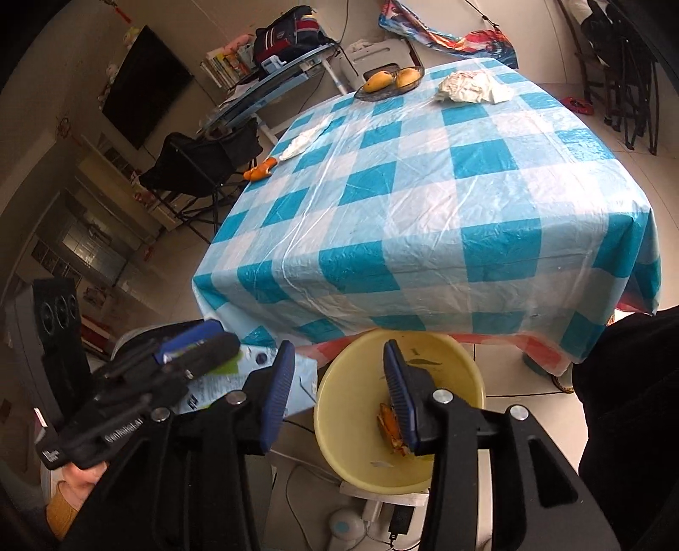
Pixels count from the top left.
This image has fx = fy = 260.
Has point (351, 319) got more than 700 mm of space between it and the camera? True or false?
false

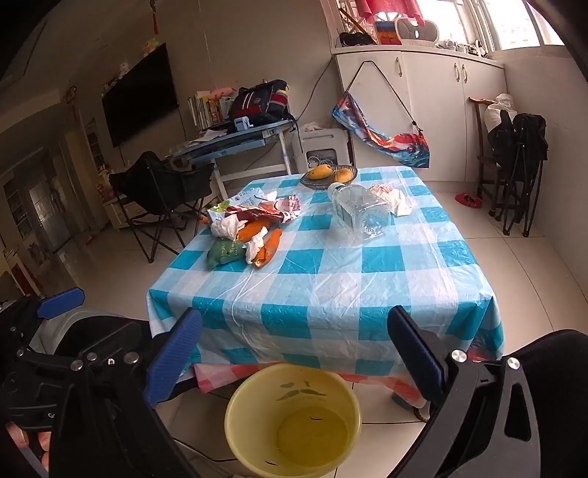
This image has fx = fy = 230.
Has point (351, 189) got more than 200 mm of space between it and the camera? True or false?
true

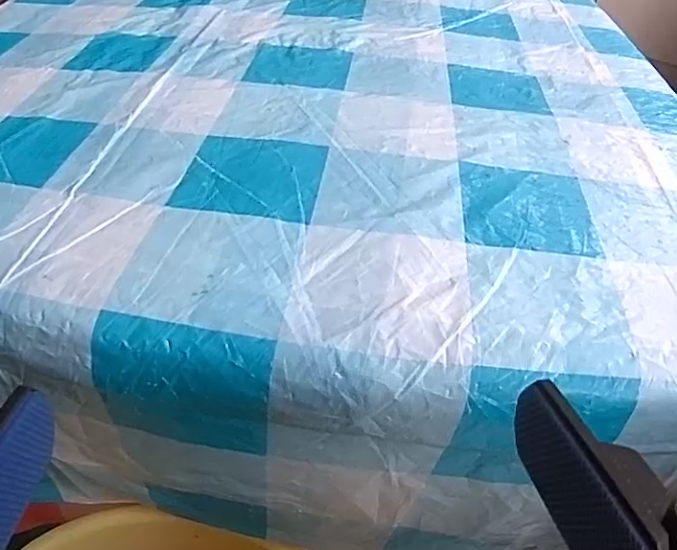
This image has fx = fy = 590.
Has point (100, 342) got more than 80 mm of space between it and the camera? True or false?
true

